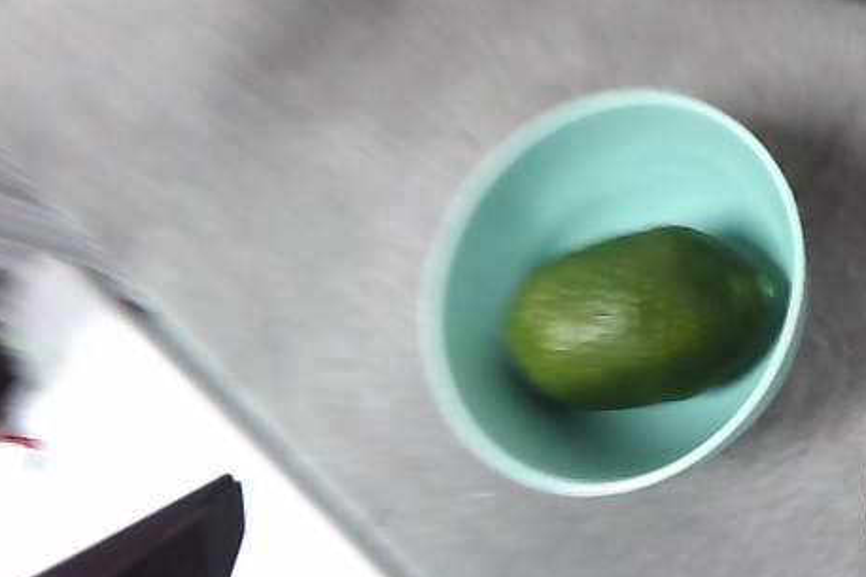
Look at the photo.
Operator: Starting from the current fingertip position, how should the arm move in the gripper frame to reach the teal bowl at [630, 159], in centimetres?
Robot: Right: 2.4 centimetres, up: 1.2 centimetres, forward: 17.2 centimetres
